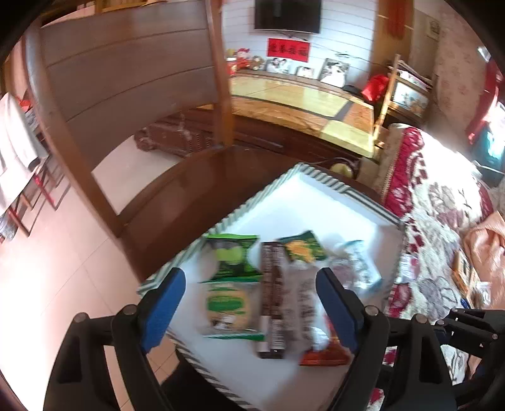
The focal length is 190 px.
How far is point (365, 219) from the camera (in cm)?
28.9
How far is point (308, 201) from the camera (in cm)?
31.2
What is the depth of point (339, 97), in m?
0.90
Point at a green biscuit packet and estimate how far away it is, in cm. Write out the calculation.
Location: (230, 247)
Opposite edges: (232, 233), (236, 277)
Apparent size = √((236 − 232)² + (277 − 233)²) = 44 px
Physical size ≈ 5.1 cm
Distance from the camera = focal length × physical size / apparent size = 190 × 5.1 / 44 = 22.0 cm
